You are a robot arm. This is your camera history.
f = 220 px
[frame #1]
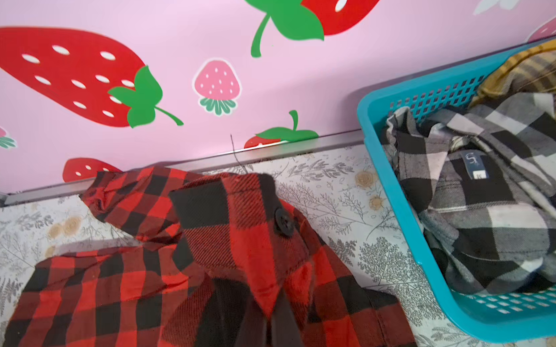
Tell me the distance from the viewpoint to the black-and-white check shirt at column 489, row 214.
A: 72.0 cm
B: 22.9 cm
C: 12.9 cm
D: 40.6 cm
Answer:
B
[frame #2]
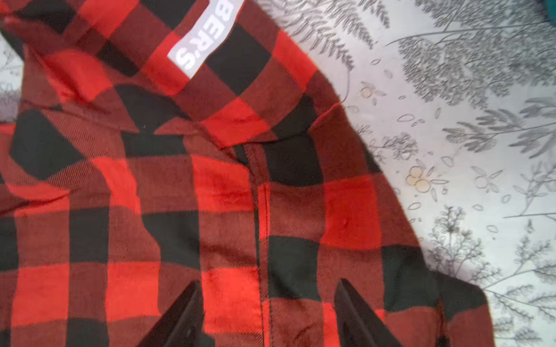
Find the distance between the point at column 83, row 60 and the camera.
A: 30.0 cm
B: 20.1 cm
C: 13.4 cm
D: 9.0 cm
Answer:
C
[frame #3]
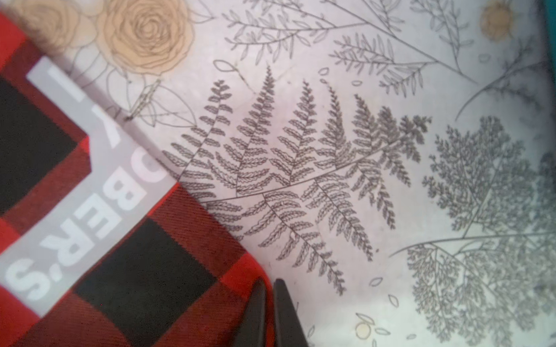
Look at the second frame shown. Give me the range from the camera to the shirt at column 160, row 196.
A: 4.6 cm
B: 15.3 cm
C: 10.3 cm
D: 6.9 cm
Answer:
B
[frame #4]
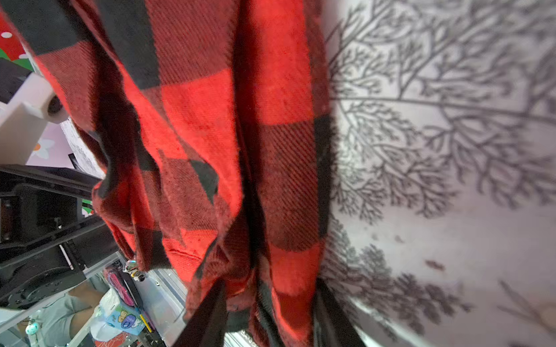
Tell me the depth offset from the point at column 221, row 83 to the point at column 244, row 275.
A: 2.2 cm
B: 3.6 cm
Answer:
B
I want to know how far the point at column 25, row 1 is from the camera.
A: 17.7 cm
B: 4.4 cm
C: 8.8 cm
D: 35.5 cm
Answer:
C
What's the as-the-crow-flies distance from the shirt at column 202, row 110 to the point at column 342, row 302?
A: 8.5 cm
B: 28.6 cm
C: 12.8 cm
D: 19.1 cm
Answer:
A
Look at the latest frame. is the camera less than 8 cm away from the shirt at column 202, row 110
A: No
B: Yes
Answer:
B
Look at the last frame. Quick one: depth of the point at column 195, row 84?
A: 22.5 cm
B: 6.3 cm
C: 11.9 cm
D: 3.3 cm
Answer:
B
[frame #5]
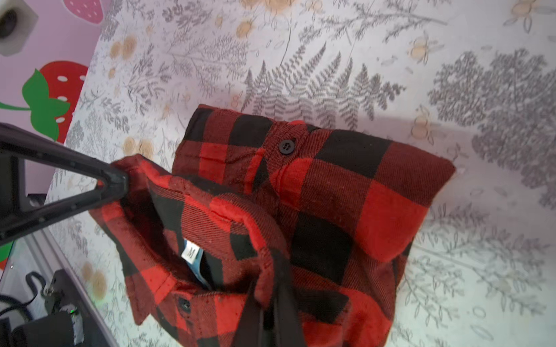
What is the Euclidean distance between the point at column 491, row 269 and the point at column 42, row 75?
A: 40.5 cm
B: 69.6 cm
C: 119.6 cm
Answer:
B
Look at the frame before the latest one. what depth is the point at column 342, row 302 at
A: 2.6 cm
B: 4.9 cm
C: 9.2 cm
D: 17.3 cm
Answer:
C
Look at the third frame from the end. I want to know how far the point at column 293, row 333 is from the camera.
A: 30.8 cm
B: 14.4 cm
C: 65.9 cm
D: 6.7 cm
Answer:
D
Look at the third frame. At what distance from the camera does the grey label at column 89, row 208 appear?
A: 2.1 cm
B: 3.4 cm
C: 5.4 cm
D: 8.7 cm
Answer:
D
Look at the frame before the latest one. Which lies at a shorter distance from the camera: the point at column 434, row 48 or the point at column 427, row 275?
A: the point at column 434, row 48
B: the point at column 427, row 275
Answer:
A
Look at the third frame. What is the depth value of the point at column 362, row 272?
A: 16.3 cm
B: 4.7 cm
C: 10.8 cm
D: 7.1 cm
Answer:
C
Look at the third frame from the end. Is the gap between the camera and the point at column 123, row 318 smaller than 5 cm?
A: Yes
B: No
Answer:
B
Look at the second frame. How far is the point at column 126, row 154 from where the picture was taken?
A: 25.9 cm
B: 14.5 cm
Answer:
B
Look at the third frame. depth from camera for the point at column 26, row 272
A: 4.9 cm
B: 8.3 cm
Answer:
B
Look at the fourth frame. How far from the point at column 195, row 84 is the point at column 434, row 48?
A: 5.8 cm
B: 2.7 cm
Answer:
A
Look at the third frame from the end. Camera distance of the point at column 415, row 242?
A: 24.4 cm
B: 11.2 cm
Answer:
B
